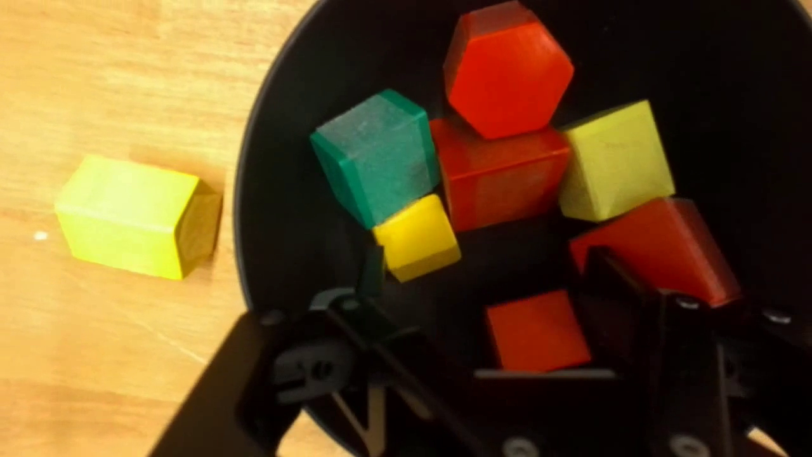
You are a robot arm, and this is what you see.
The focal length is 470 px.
(1) dist the green block @ x=380, y=158 to the red block @ x=667, y=247? Answer in a sentence.
Solution: As the crow flies, the green block @ x=380, y=158 to the red block @ x=667, y=247 is 95 millimeters.
(2) For my lab report, what is the width of the pale yellow block @ x=616, y=162? Answer in a sentence.
Solution: The pale yellow block @ x=616, y=162 is roughly 33 millimeters across.
(3) how far the small yellow block @ x=419, y=238 from the pale yellow block @ x=616, y=162
Answer in a sentence.
Solution: The actual distance between the small yellow block @ x=419, y=238 and the pale yellow block @ x=616, y=162 is close to 72 millimeters.
